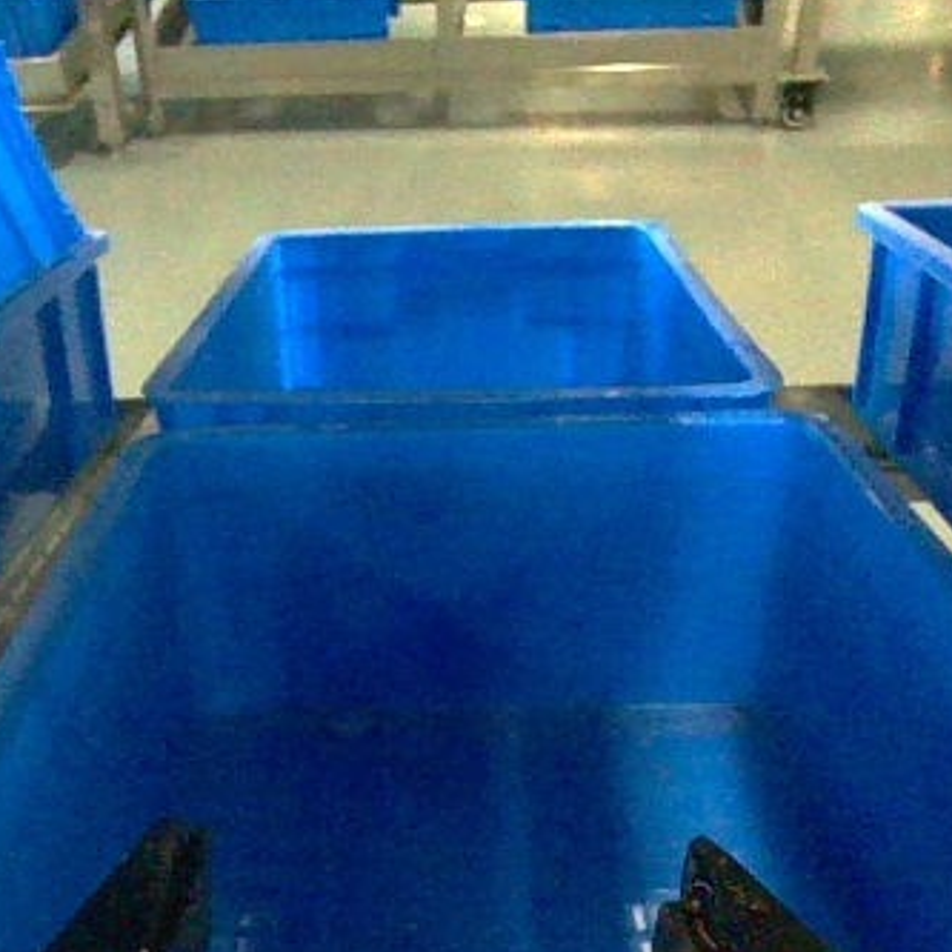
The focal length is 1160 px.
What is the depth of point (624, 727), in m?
0.570
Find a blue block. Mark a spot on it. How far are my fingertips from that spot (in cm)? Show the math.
Where the fingertips would meet: at (453, 844), depth ≈ 10.0 cm
Blue block: at (387, 353), depth ≈ 96.2 cm
Ahead = object depth − fingertip depth = 96.2 − 10.0 = 86.2 cm
Right of the fingertips ≈ 2.0 cm
Down from the fingertips ≈ -21.3 cm
Distance = √(ahead² + right² + down²) = √(86.2² + 2.0² + (-21.3)²) = 88.8 cm
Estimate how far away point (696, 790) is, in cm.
52.9
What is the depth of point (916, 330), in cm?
80.3
